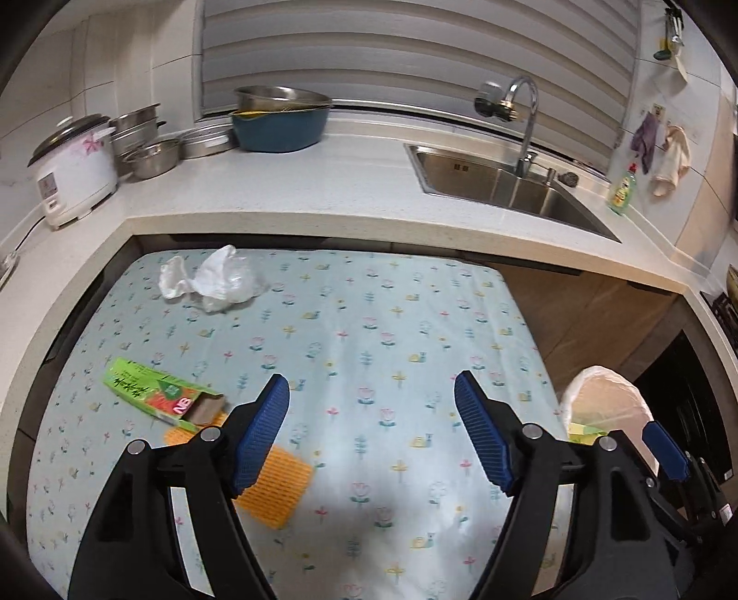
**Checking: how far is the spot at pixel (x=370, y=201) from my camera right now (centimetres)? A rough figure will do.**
44cm

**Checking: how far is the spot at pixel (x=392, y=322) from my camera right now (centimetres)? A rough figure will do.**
35cm

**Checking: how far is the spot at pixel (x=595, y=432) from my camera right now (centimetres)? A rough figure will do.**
34cm

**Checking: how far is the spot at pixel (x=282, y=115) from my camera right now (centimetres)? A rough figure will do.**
54cm

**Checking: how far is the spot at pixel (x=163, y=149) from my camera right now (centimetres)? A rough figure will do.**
50cm

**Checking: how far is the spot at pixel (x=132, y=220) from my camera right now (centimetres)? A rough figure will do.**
38cm

